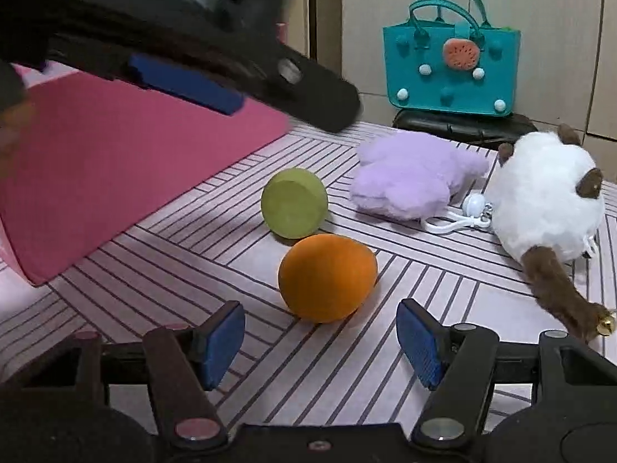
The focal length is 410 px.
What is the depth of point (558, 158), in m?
0.20
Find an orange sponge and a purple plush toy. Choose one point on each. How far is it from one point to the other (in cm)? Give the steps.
Orange sponge: at (329, 273), depth ≈ 17.4 cm
Purple plush toy: at (409, 175), depth ≈ 25.6 cm
Offset across the image ≈ 7.3 cm
Depth offset = 25.6 - 17.4 = 8.2 cm
Distance = sqrt(offset across the image^2 + depth offset^2) = sqrt(7.3^2 + 8.2^2) = 11.0 cm
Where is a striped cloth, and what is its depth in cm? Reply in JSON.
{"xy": [205, 251], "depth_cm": 24.1}
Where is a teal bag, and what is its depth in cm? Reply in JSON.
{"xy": [434, 65], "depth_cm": 86.5}
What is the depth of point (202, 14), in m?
0.07
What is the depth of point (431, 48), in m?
0.85
